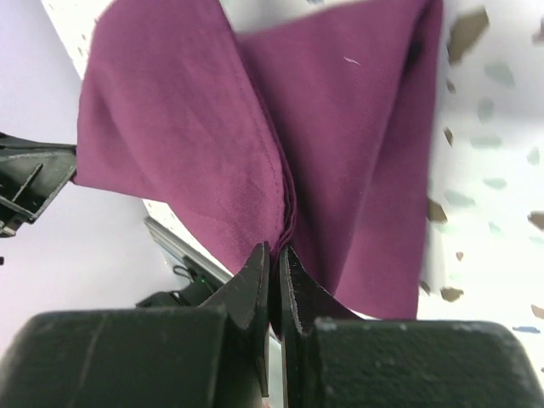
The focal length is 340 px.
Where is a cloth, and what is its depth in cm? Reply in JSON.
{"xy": [303, 114], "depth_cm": 16.8}
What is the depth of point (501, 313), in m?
0.21
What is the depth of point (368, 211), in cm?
22.5
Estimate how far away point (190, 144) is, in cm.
17.1
